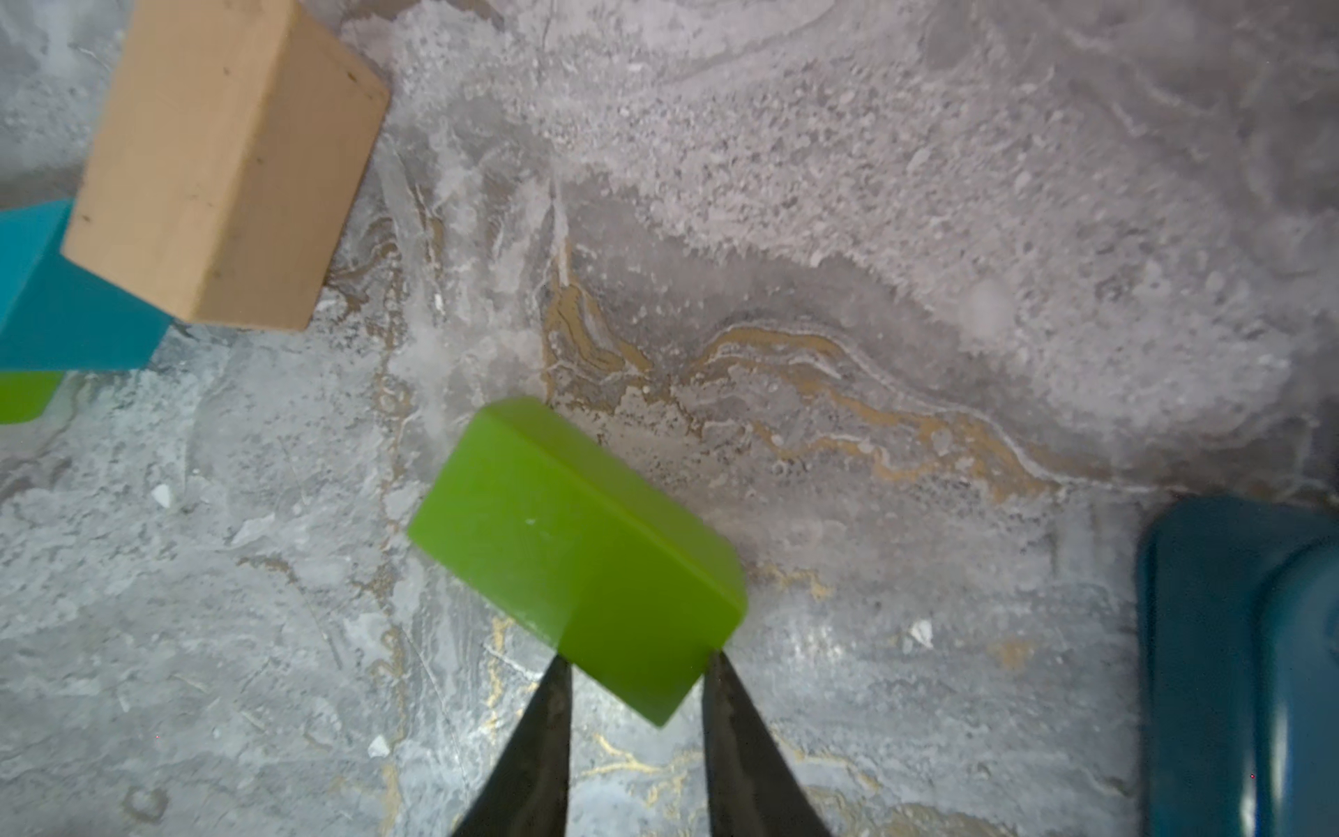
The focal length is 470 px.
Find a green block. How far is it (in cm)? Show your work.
Position in the image: (537, 518)
Endpoints: (451, 455), (714, 649)
Span in the image = √((714 - 451)² + (649 - 455)²) = 327 px
Real span ≈ 5.9 cm
Distance = focal length × real span / span in the image = 470 × 5.9 / 327 = 8.5 cm
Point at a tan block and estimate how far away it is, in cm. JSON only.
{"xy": [244, 111], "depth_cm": 8.6}
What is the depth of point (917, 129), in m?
0.10
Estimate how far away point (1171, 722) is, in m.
0.10
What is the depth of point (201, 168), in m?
0.09
